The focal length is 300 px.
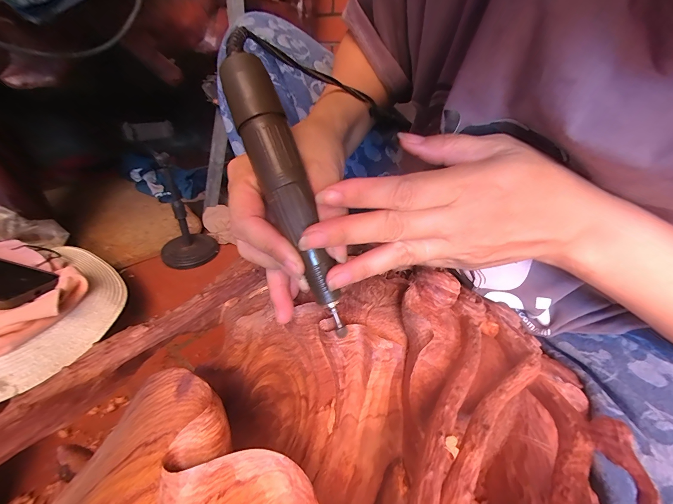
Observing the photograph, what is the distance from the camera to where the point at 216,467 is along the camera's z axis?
0.354ft

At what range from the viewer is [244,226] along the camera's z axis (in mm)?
163

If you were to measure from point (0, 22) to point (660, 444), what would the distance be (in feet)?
2.636

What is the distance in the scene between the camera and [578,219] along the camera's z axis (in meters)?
0.171

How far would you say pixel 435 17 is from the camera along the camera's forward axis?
19.9 centimetres

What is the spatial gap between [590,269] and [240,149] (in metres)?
0.384

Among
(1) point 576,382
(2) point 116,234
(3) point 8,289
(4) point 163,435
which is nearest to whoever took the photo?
(4) point 163,435

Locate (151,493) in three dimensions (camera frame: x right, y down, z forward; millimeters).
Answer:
(-69, 90, 113)

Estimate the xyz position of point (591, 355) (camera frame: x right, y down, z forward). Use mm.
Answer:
(209, 85, 246)

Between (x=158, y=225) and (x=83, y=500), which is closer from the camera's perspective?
(x=83, y=500)

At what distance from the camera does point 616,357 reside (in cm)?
23.8

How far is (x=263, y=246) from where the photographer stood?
16.5cm

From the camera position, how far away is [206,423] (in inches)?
4.82

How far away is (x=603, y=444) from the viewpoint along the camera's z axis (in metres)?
0.128

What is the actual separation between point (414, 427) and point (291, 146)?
0.170m

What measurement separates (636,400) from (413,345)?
0.562 feet

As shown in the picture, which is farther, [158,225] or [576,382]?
[158,225]

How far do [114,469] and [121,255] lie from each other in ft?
1.977

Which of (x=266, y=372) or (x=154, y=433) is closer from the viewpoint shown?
(x=154, y=433)

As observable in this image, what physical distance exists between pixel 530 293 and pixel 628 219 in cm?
8.7

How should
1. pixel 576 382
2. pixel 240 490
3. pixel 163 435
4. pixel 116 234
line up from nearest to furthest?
pixel 240 490
pixel 163 435
pixel 576 382
pixel 116 234

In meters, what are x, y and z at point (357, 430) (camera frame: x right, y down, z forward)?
(0.011, 0.094, 0.158)

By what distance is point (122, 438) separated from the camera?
143mm
